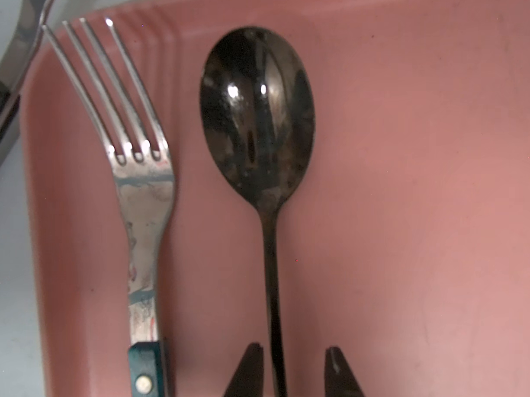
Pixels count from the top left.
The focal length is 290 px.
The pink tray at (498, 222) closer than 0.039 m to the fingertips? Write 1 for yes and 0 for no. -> 0
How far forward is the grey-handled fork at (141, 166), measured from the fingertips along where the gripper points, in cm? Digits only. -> 3.8
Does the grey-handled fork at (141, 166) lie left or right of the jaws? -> left
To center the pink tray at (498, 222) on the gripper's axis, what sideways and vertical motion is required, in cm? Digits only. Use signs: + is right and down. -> (7.0, -3.4)
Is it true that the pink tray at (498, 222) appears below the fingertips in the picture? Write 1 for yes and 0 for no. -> 0
